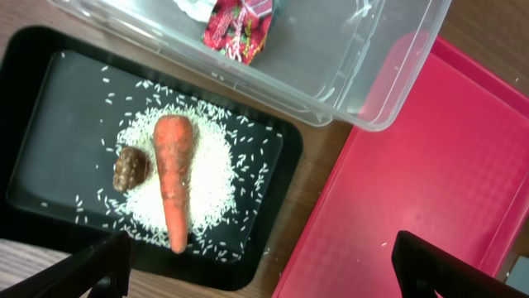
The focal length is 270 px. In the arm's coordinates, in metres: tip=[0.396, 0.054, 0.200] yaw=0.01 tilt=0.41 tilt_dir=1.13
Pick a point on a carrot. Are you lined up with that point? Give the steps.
Carrot: at (172, 186)
Spot straight below the gripper: (229, 163)
Gap right in the image ~ -0.057 m
Gap up in the image ~ -0.017 m
Image right, in the arm's axes = (cos(yaw), sin(yaw)) = (cos(0.01), sin(0.01)) = (1.000, 0.010)
Image up, in the arm's axes = (-sin(yaw), cos(yaw)) = (-0.010, 1.000)
Move = gap right * image right + gap up * image up = -0.057 * (1.000, 0.010) + (-0.017) * (-0.010, 1.000) = (-0.057, -0.018) m
Goal = tip + move = (0.396, 0.054) + (-0.057, -0.018) = (0.339, 0.036) m
Distance to move = sqrt((-0.057)**2 + (-0.018)**2) = 0.060 m
Lined up (within 0.02 m)? 0.060 >= 0.02, so no
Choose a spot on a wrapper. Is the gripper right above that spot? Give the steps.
Wrapper: at (240, 30)
Spot straight below the gripper: (229, 163)
Gap right in the image ~ 0.009 m
Gap up in the image ~ 0.135 m
Image right, in the arm's axes = (cos(yaw), sin(yaw)) = (cos(0.01), sin(0.01)) = (1.000, 0.010)
Image up, in the arm's axes = (-sin(yaw), cos(yaw)) = (-0.010, 1.000)
Move = gap right * image right + gap up * image up = 0.009 * (1.000, 0.010) + 0.135 * (-0.010, 1.000) = (0.008, 0.135) m
Goal = tip + move = (0.396, 0.054) + (0.008, 0.135) = (0.404, 0.189) m
Distance to move = sqrt(0.008**2 + 0.135**2) = 0.135 m
Lined up (within 0.02 m)? 0.135 >= 0.02, so no
